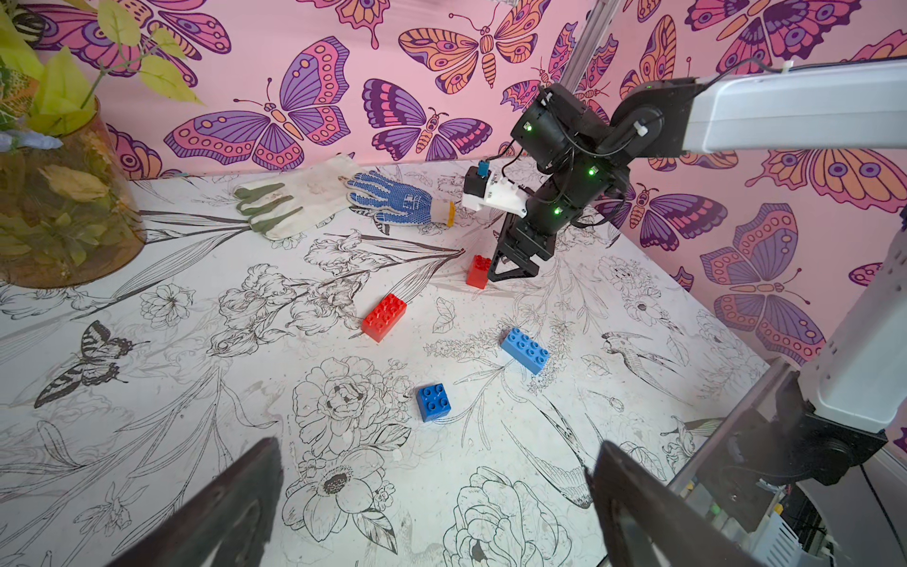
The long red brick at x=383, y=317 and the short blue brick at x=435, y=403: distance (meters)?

About 0.127 meters apart.

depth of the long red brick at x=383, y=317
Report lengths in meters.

About 0.434 meters.

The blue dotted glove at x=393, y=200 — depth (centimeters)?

Depth: 63.3 centimeters.

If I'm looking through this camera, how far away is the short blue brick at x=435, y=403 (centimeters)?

About 37.9 centimeters.

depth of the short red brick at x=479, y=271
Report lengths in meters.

I'd say 0.534 meters.

